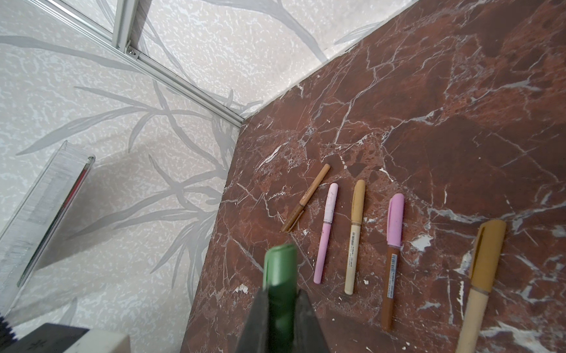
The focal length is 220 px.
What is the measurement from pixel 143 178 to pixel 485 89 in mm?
716

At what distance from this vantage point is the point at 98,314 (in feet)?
1.66

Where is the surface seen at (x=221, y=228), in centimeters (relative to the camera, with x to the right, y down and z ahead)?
(-17.2, 13.5, 60.8)

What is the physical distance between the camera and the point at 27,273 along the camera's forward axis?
0.38m

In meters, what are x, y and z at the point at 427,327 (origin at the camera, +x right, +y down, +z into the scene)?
(0.138, 0.136, 0.216)

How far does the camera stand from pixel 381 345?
238 millimetres

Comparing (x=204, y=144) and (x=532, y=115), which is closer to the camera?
(x=532, y=115)

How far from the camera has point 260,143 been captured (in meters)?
0.61

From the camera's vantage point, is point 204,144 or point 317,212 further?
point 204,144

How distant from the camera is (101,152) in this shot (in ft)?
1.81

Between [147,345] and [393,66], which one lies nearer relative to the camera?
[393,66]

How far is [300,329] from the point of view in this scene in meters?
0.07

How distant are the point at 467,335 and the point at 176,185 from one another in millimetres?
678

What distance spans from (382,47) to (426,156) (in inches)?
8.85

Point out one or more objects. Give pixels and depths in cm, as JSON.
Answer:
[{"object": "thin brown pen", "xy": [307, 196], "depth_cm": 38.6}, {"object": "pink-capped brown pen", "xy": [393, 257], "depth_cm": 24.9}, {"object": "large gold-capped pen", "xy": [482, 287], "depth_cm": 19.0}, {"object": "pink pen", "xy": [326, 237], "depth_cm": 32.8}, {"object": "small gold-capped pen", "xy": [355, 237], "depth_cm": 29.2}]

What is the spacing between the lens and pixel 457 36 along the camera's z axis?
0.29 meters

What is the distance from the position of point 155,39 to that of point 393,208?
67.6cm

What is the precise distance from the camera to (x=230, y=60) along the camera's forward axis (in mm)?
594
